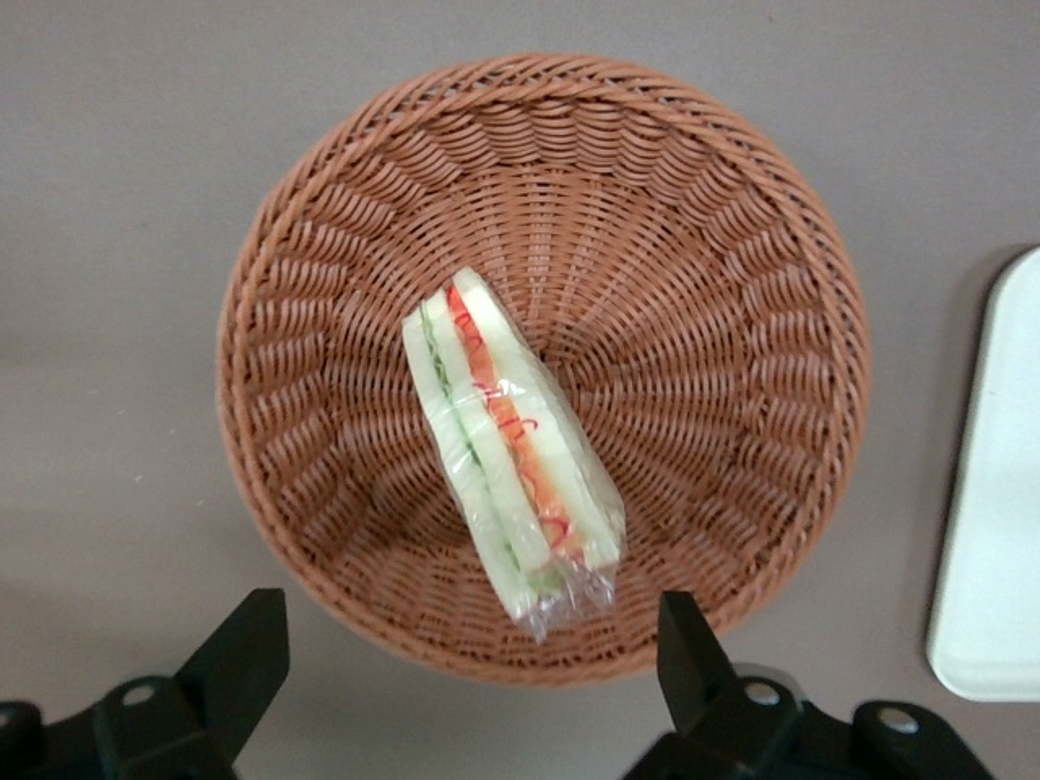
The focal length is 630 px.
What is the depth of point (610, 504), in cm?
24.9
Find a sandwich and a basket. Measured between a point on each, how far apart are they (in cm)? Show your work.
Sandwich: at (512, 449), depth ≈ 24.3 cm
Basket: at (715, 277), depth ≈ 31.1 cm
Difference across the image ≈ 12.7 cm
Depth difference = 31.1 − 24.3 = 6.8 cm
Distance = √(difference across the image² + depth difference²) = √(12.7² + 6.8²) = 14.4 cm
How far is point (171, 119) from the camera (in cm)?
30.6
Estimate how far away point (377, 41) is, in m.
0.297
